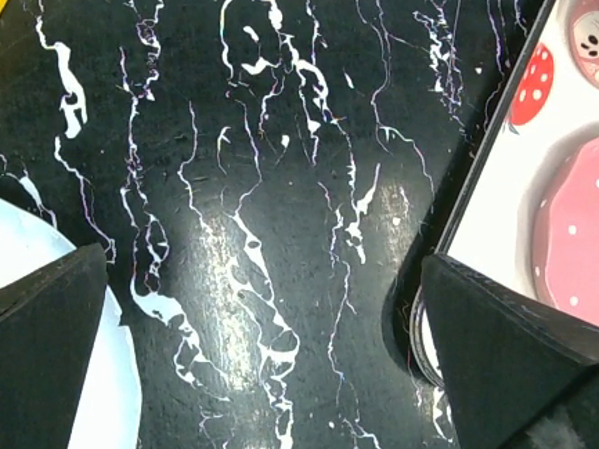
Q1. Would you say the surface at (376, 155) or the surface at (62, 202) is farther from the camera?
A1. The surface at (376, 155)

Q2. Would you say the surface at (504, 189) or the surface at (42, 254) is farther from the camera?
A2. The surface at (504, 189)

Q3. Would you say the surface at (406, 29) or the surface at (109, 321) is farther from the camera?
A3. The surface at (406, 29)

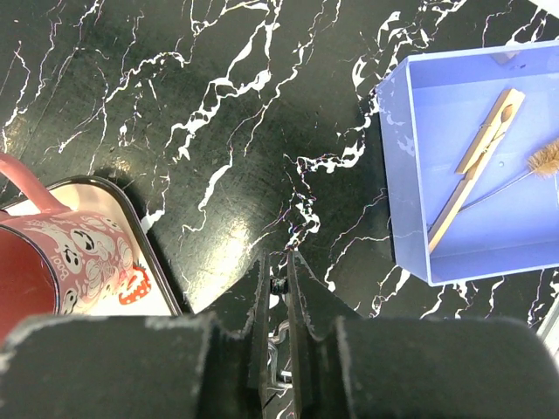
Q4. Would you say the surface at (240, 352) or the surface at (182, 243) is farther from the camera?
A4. The surface at (182, 243)

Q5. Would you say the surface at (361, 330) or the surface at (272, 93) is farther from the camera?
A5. The surface at (272, 93)

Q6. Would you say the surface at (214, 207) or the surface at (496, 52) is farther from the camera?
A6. The surface at (214, 207)

